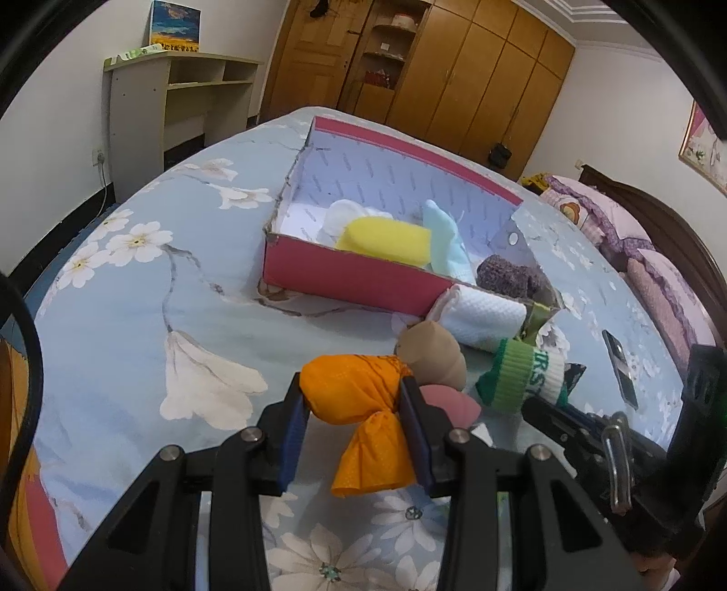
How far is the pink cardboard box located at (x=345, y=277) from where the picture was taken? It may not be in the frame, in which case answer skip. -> About 19.0 centimetres.
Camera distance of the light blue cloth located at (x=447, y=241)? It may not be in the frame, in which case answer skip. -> It's about 22.2 centimetres away.
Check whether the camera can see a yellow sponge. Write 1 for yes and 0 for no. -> 1
